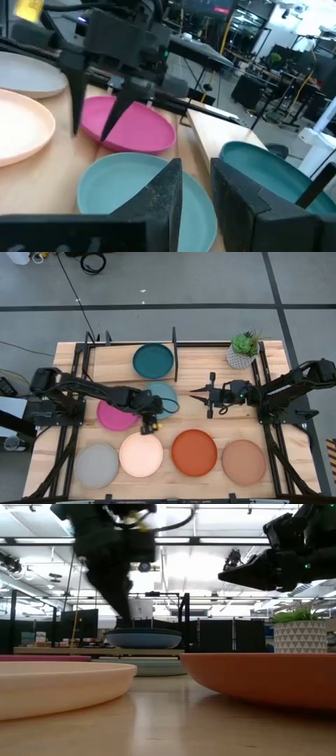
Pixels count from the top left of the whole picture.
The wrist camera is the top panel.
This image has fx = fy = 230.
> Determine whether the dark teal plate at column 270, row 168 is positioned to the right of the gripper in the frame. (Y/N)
Y
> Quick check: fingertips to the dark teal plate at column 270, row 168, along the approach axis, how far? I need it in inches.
10.6 inches
